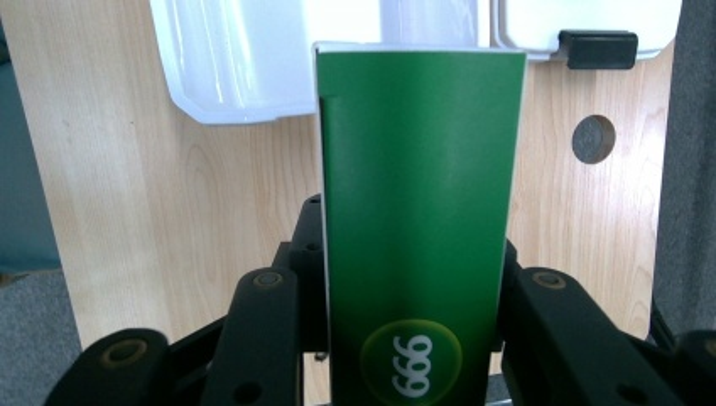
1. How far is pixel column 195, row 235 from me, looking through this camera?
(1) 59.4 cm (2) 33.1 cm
2
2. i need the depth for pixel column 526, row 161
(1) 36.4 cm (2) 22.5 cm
1
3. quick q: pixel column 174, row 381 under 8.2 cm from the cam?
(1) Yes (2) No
1
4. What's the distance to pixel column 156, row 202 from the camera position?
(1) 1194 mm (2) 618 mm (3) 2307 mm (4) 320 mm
4
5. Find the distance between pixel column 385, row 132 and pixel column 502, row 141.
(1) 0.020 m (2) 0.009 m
1
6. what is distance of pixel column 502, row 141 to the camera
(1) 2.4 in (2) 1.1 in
1
